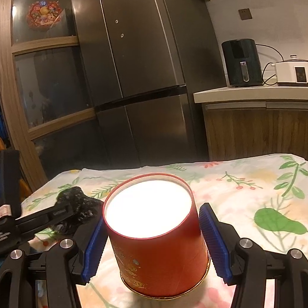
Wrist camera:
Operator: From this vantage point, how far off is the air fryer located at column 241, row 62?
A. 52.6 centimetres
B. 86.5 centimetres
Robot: B.
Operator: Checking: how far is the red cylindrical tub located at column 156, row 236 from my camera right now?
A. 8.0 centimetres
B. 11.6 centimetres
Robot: A.
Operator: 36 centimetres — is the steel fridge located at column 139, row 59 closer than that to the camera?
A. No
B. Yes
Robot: A.
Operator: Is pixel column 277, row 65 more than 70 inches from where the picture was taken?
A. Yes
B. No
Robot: B.
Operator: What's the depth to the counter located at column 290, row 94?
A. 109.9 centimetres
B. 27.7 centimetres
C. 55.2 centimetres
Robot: C.
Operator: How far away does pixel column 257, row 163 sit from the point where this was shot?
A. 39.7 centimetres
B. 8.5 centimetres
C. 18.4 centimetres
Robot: A.
